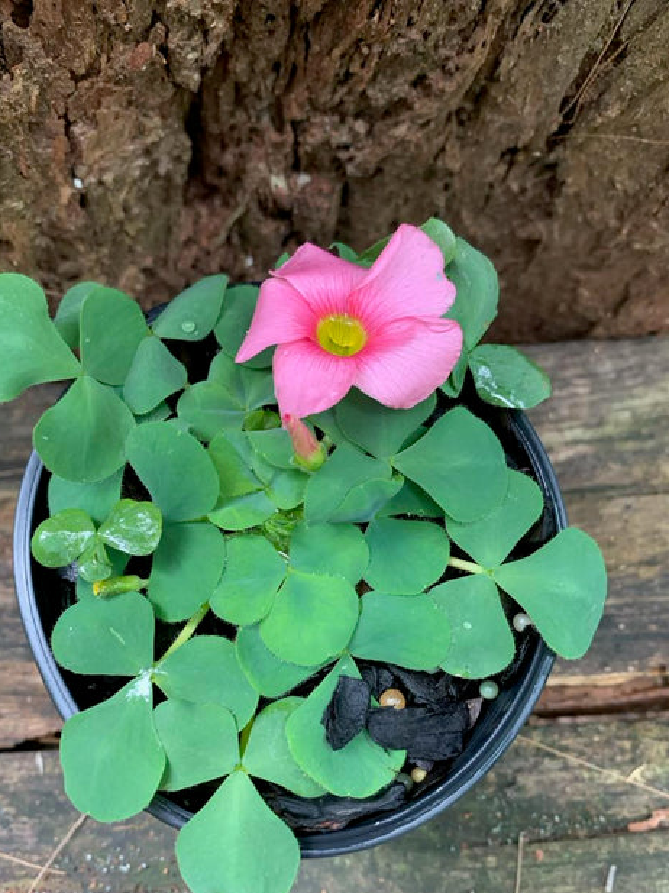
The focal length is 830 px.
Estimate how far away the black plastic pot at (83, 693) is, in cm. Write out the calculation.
Edge pixels: (12, 527), (568, 524)
Physical size ~ 12.4 cm
Size in the image = sqrt((568 - 12)**2 + (527 - 524)**2) = 556 px
Distance = focal length * physical size / size in the image = 830 * 12.4 / 556 = 18.5 cm
